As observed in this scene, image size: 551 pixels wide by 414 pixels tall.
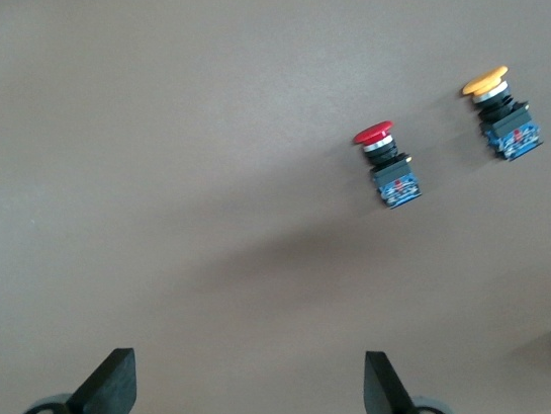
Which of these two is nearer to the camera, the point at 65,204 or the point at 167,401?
the point at 65,204

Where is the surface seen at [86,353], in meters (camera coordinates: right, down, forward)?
(-0.231, 0.179, 0.471)

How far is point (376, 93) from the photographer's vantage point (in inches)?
15.15

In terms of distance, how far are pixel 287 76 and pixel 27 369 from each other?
1.552ft

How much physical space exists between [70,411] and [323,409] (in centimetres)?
40.5

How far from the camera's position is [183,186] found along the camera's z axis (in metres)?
0.42

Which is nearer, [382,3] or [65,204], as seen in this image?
[382,3]

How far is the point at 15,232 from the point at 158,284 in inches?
6.96

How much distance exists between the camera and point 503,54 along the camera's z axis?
14.47 inches

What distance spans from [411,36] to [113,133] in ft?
1.03

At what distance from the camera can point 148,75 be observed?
0.40 meters

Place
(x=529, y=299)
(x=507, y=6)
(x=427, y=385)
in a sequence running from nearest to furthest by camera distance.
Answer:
(x=507, y=6)
(x=529, y=299)
(x=427, y=385)

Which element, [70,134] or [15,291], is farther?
[15,291]

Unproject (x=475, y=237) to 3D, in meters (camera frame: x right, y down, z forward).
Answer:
(0.207, 0.032, 0.400)

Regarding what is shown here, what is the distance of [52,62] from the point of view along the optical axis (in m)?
0.41

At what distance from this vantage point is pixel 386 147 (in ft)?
1.20

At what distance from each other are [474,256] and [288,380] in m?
0.25

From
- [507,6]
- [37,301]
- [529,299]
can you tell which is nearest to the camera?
[507,6]

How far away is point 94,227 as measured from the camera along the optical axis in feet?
1.44

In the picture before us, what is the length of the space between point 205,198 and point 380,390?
1.069 feet

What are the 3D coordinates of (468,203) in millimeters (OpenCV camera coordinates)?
(197, -3, 395)

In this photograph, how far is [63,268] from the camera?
45.3 centimetres

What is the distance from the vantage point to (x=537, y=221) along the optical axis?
1.284 ft
